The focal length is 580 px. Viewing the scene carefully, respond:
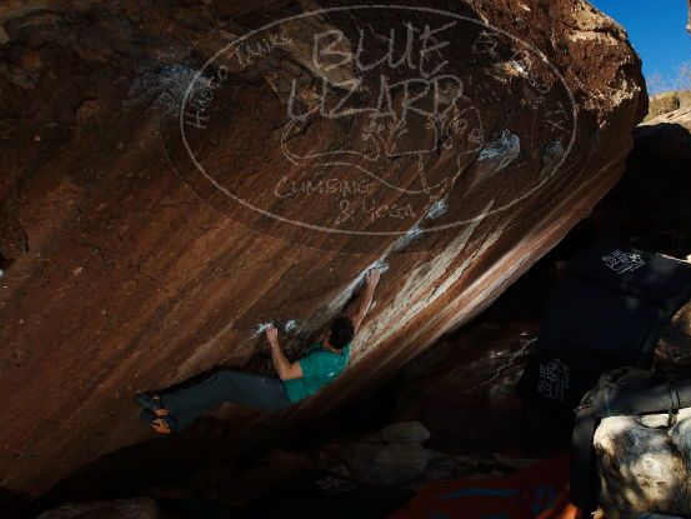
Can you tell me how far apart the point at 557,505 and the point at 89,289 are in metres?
2.75

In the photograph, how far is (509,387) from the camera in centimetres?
496

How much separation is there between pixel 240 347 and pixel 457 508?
1.65 meters

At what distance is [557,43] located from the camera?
10.1ft

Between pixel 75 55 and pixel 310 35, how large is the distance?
0.75m

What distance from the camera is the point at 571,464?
10.7 ft

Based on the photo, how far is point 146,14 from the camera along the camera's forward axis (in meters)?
1.73

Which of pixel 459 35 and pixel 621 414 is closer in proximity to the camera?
pixel 459 35

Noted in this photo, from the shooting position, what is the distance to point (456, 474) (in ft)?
13.8

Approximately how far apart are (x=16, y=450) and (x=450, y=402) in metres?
3.42

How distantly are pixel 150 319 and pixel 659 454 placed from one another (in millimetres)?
2489

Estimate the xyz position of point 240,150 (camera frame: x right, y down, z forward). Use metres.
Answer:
(-0.37, -0.38, 2.07)

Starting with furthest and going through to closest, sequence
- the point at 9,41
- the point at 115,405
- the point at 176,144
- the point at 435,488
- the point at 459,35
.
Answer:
the point at 435,488
the point at 115,405
the point at 459,35
the point at 176,144
the point at 9,41

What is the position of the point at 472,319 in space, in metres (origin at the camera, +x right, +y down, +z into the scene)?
(1.40, 0.66, 6.29)

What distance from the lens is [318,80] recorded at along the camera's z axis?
2.09 meters

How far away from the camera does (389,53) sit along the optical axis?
7.38 ft

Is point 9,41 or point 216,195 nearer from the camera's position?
point 9,41

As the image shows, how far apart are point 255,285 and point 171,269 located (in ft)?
1.57

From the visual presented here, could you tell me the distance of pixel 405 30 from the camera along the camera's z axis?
2303mm

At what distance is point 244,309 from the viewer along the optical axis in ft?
9.43

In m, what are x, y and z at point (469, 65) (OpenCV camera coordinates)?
(0.54, -0.85, 2.50)

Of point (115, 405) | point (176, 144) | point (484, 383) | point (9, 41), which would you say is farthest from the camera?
point (484, 383)

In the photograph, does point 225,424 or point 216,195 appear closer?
point 216,195
